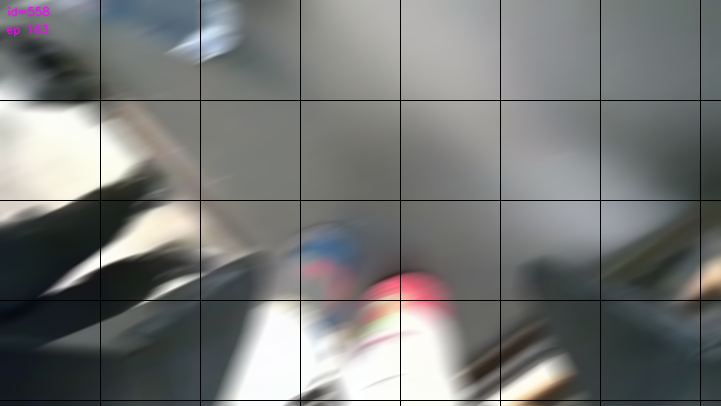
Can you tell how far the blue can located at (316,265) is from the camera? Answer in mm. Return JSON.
{"estimate_mm": 244}
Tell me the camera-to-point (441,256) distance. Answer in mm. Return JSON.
{"estimate_mm": 305}
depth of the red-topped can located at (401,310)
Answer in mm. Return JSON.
{"estimate_mm": 250}
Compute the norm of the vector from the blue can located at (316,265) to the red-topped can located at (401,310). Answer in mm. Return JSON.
{"estimate_mm": 66}
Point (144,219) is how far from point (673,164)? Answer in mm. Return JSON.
{"estimate_mm": 1351}
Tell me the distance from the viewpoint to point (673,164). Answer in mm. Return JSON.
{"estimate_mm": 266}
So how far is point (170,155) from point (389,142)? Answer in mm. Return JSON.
{"estimate_mm": 190}
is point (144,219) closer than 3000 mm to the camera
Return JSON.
{"estimate": true}
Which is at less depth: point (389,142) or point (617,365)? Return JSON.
{"estimate": "point (617,365)"}
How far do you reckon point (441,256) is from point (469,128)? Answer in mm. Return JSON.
{"estimate_mm": 106}
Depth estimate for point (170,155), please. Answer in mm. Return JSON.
{"estimate_mm": 317}
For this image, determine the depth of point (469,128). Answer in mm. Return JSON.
{"estimate_mm": 278}
